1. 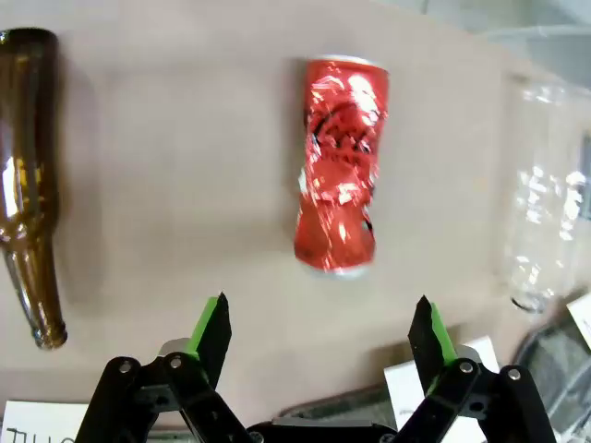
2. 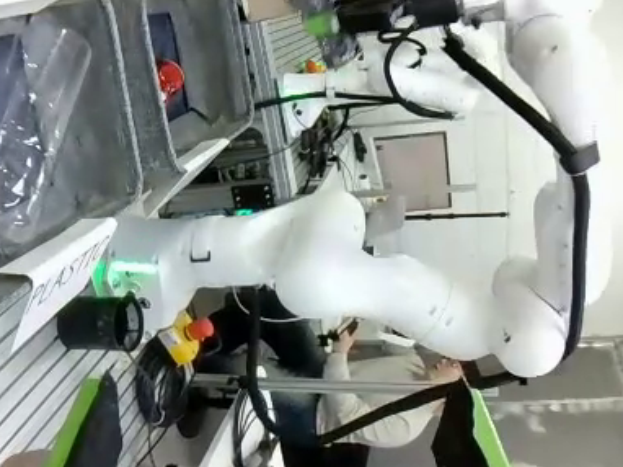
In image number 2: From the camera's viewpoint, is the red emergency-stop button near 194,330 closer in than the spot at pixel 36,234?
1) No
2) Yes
1)

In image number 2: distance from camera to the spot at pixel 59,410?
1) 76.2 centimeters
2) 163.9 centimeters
1)

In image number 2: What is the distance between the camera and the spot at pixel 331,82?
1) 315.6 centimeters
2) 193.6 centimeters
2)

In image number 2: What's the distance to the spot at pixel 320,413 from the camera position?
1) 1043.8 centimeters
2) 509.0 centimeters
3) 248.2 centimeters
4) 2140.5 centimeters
3)

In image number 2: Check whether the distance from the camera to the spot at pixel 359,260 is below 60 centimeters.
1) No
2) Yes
1)

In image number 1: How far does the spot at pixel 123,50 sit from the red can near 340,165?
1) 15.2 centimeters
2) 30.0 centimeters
1)

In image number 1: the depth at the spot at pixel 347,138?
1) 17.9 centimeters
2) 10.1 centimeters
1)

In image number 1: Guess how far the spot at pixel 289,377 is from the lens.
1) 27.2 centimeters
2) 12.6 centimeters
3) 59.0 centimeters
1)

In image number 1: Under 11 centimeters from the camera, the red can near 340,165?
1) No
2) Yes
1)

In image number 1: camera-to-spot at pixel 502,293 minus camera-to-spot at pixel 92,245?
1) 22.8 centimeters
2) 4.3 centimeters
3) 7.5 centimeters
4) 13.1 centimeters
4)

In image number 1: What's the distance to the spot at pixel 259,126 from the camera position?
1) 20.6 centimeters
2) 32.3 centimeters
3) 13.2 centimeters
1)

